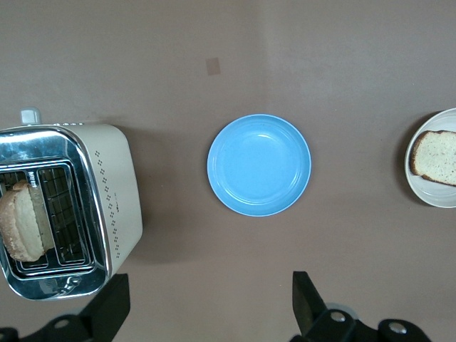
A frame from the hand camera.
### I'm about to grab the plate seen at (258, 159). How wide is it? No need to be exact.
Approximately 199 millimeters

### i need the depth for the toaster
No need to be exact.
Approximately 360 millimeters

